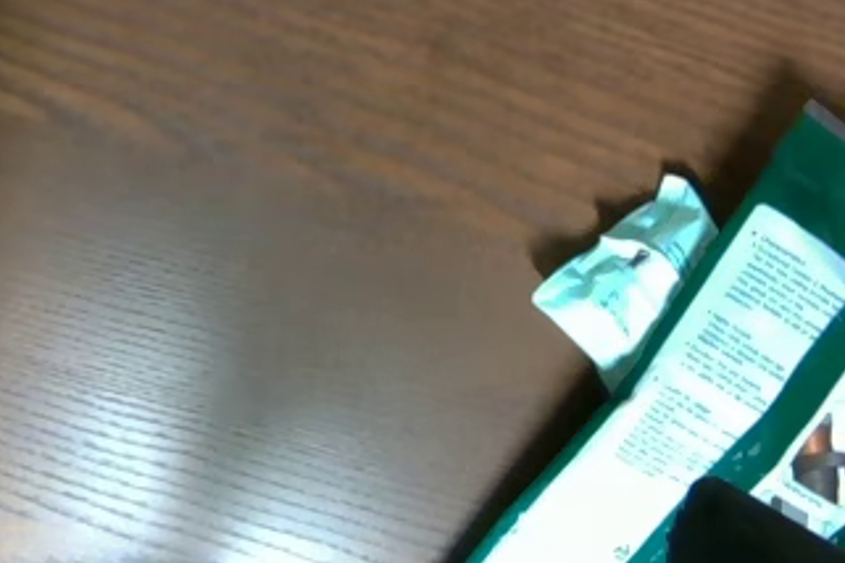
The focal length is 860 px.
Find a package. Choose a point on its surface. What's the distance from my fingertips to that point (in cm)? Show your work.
Where the fingertips would meet: pixel (290, 524), depth ≈ 9.5 cm
Package: pixel (604, 298), depth ≈ 35.6 cm
Forward = object depth - fingertip depth = 35.6 - 9.5 = 26.1 cm
Right of the fingertips ≈ 12.8 cm
Down from the fingertips ≈ -0.2 cm
Total distance = sqrt(forward^2 + right^2 + down^2) = sqrt(26.1^2 + 12.8^2 + (-0.2)^2) = 29.1 cm
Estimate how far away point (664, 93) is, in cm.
36.9
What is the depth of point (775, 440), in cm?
34.8
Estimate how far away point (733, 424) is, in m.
0.35
